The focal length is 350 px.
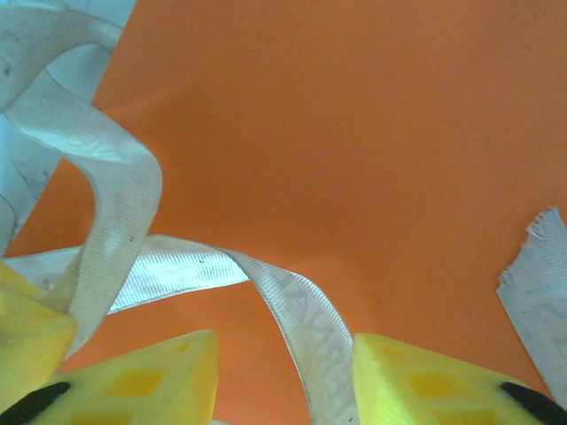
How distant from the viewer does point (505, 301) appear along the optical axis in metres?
0.114

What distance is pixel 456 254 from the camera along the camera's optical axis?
0.379 feet

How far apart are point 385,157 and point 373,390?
0.075 metres

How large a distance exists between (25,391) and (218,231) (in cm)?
6.6

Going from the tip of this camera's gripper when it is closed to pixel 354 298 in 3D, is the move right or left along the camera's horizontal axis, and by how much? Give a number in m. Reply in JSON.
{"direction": "right", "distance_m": 0.023}

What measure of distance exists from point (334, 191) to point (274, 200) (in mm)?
21

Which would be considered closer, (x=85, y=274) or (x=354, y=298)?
(x=85, y=274)

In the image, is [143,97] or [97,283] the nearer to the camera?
[97,283]

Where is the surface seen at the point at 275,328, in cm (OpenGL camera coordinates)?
(-0.3, -4.0, -12.2)

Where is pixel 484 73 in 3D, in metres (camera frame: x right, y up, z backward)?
(0.069, 0.048, -0.118)

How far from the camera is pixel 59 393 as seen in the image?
0.200ft

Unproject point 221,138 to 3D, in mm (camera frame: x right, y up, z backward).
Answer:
(-22, 27, -122)

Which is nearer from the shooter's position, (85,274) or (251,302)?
(85,274)

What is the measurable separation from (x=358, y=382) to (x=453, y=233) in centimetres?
5.9

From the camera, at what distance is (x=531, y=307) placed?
11.1 cm

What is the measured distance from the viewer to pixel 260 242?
0.119 meters

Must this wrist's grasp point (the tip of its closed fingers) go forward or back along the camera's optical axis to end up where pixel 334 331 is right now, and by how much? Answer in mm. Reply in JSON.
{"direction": "forward", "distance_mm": 20}

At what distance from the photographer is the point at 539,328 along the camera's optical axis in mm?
111

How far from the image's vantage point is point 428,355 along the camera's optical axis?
75 mm

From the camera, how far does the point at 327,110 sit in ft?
0.396

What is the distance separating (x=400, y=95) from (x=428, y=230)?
0.156 feet

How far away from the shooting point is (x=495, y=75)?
117 mm

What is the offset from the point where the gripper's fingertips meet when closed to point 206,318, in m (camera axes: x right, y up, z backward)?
(-0.028, 0.000, -0.029)

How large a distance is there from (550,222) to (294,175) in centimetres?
8.5

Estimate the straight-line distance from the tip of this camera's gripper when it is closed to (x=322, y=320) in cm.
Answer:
2.3
